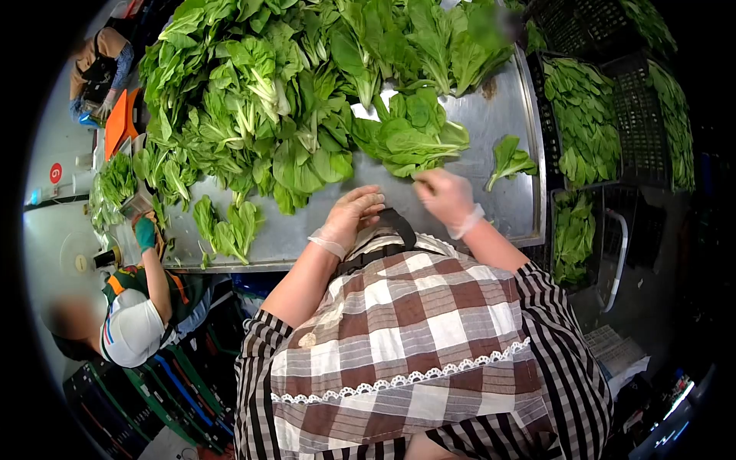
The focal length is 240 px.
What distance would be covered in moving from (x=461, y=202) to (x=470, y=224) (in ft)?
0.130

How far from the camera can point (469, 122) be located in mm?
451

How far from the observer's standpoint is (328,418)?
5.71 inches

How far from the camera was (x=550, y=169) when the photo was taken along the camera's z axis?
597mm

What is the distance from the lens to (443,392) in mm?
154

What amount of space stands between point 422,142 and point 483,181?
0.163 m

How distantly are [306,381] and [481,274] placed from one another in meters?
0.203

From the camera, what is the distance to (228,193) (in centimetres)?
53.9

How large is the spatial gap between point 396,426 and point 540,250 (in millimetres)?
918

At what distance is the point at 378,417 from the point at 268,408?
0.332 ft

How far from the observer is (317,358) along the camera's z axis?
7.34 inches

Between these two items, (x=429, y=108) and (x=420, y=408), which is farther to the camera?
(x=429, y=108)

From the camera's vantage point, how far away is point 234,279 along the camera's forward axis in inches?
34.08

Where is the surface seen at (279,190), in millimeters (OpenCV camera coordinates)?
(-233, -98, 496)

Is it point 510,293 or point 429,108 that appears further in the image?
point 429,108

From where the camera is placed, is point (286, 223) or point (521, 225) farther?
point (286, 223)

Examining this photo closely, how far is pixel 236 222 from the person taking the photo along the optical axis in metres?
0.541

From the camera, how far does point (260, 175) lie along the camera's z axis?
0.466 m

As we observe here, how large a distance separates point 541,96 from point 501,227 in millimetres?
479

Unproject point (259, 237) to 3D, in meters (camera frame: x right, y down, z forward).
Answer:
(-0.324, 0.011, 0.570)

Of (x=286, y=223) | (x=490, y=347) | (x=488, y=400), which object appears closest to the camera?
(x=488, y=400)

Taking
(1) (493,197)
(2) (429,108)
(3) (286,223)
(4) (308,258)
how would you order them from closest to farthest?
1. (4) (308,258)
2. (2) (429,108)
3. (1) (493,197)
4. (3) (286,223)

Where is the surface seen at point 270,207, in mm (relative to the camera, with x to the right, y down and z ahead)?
(-282, -64, 547)
